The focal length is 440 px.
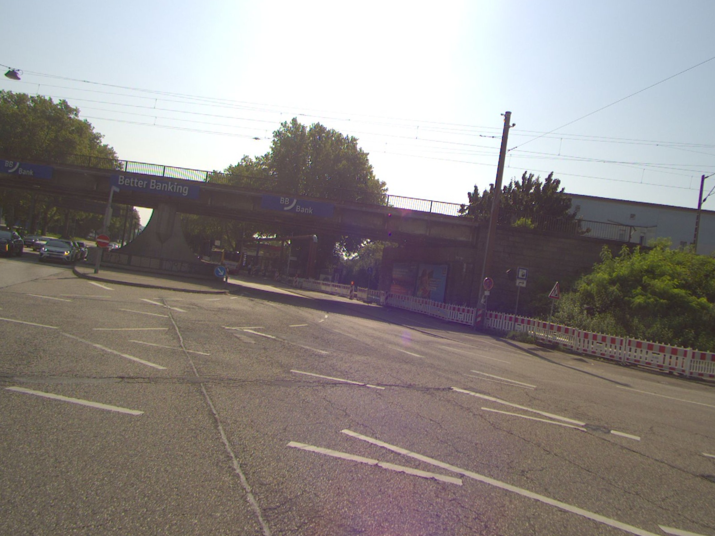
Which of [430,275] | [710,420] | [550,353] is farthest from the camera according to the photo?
[430,275]

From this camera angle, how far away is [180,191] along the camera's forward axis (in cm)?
3172

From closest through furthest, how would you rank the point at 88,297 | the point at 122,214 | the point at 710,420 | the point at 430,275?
1. the point at 710,420
2. the point at 88,297
3. the point at 430,275
4. the point at 122,214

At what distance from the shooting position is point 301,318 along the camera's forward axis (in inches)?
681

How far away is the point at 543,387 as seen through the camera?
9486 millimetres

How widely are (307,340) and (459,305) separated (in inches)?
751

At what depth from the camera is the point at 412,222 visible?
30.1 metres

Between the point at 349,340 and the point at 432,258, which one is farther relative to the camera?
the point at 432,258

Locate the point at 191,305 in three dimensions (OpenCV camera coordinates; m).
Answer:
(-5.72, 1.26, 15.83)

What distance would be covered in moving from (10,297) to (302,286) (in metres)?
35.6

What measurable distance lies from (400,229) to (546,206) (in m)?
20.7

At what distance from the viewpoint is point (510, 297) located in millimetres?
27621

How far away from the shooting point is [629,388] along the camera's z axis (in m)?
11.4

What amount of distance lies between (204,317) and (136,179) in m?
23.5

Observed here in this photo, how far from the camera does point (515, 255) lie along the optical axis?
27.7 metres

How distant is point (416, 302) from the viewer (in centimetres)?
3027

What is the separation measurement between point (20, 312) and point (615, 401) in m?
12.6

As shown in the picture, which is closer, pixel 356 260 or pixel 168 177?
pixel 168 177

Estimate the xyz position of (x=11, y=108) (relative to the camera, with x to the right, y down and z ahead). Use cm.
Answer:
(-4333, -1921, 5964)

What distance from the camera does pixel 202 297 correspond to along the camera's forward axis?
20298 millimetres

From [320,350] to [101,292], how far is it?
10.2 m

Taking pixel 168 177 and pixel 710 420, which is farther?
pixel 168 177

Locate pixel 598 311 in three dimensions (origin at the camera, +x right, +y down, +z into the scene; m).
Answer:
(12.19, 2.07, 21.55)
